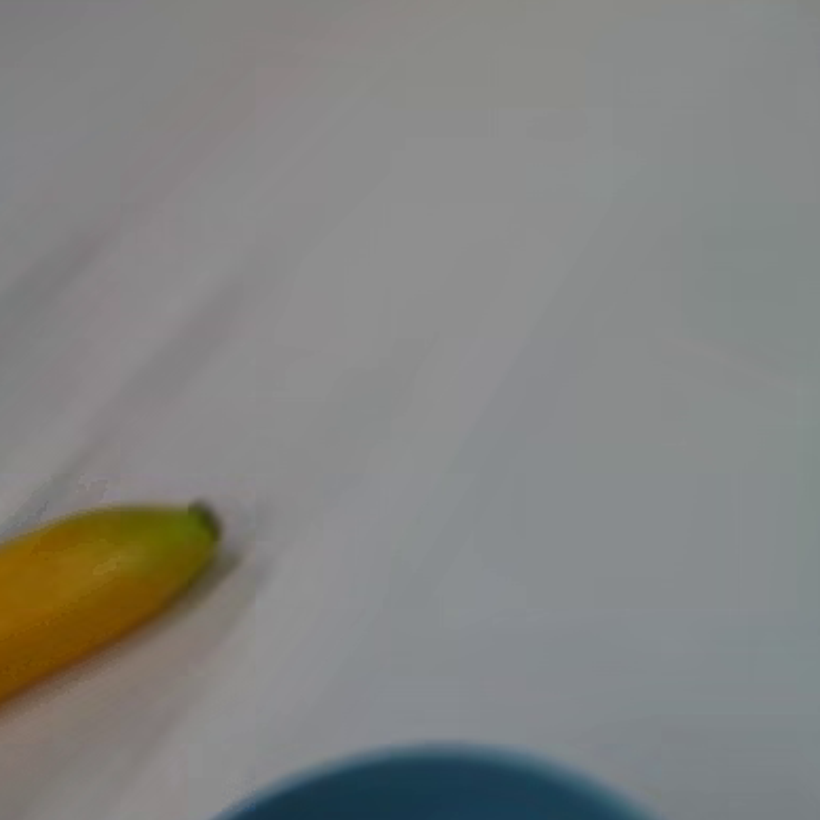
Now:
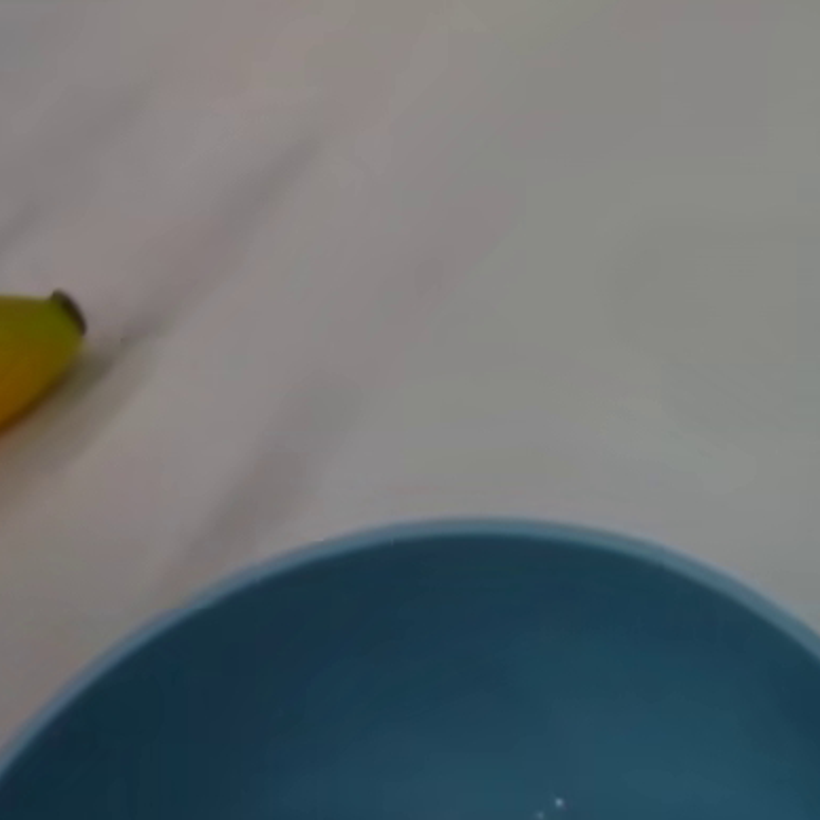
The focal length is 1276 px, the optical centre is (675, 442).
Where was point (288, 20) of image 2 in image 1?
[392, 218]
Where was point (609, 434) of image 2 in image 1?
[690, 653]
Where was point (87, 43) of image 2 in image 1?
[211, 235]
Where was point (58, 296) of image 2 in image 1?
[197, 506]
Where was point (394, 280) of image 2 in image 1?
[495, 490]
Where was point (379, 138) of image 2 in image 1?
[478, 344]
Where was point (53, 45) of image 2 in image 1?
[180, 236]
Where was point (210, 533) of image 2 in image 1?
[341, 738]
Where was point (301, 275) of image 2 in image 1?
[412, 482]
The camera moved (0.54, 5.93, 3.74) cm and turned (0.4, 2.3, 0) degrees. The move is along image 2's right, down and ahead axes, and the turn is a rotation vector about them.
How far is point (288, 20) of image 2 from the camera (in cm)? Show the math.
Match in image 1: (392, 218)
Lens distortion: small
Corrected for the turn = (392, 218) rotated by (-0.4, -2.3, 0) degrees = (338, 225)
Disparity in y = 225 - 20 = 205 px
Pixels from centre = 225 - 442 = -217 px
Depth = (focal length · move down - pixels from centre · move ahead) / disparity = (1276 · 5.93 - (-217) · 3.74) / 205 = (7566.68 - (-811.58)) / 205 = 8378.26 / 205 = 40.9 cm
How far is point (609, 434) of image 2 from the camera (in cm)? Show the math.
Match in image 1: (690, 653)
Lens distortion: small
Corrected for the turn = (690, 653) rotated by (-0.4, -2.3, 0) degrees = (639, 662)
Disparity in y = 662 - 434 = 228 px
Pixels from centre = 662 - 442 = 220 px
Depth = (focal length · move down - pixels from centre · move ahead) / disparity = (1276 · 5.93 - 220 · 3.74) / 228 = (7566.68 - 822.8) / 228 = 6743.88 / 228 = 29.6 cm
